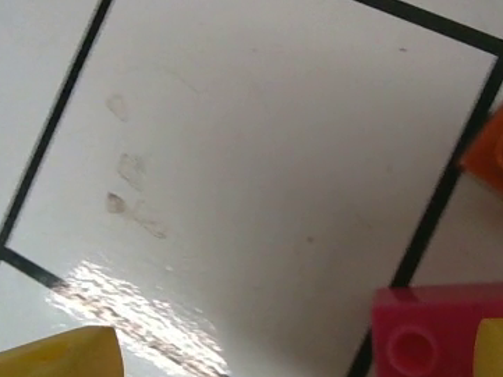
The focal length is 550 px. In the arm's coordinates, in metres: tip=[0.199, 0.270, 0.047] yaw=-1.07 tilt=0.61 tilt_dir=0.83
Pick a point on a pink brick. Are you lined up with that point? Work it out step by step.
Pink brick: at (427, 324)
Going straight down, the gripper lands at: (328, 312)
Offset right in the picture: about 0.022 m
Offset up in the picture: about 0.003 m
Picture right, in the arm's axes = (cos(yaw), sin(yaw)) = (cos(-1.07), sin(-1.07)) = (0.480, -0.877)
Picture up, in the arm's axes = (-sin(yaw), cos(yaw)) = (0.877, 0.480)
Move = offset right * picture right + offset up * picture up = 0.022 * (0.480, -0.877) + 0.003 * (0.877, 0.480) = (0.013, -0.018) m
New position = tip + move = (0.199, 0.270) + (0.013, -0.018) = (0.212, 0.252) m
Length of the move = sqrt(0.013^2 + (-0.018)^2) = 0.022 m
Lined up (within 0.02 m)? 0.022 >= 0.02, so no
